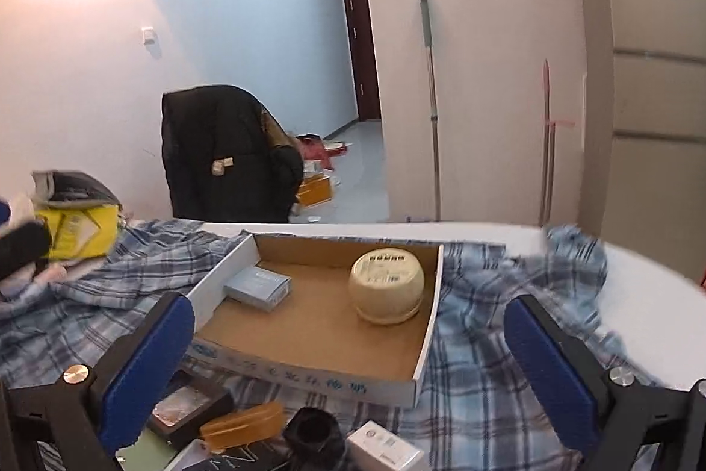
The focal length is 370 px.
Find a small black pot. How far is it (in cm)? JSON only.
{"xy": [313, 433], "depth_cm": 20.9}
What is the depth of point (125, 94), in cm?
174.0
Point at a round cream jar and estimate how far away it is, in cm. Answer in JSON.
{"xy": [387, 283], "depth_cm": 32.9}
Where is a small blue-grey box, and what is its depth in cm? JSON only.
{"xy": [256, 283], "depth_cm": 39.4}
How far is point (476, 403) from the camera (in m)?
0.241
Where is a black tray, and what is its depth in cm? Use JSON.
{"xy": [185, 408], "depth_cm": 24.9}
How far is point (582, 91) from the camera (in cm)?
128.7
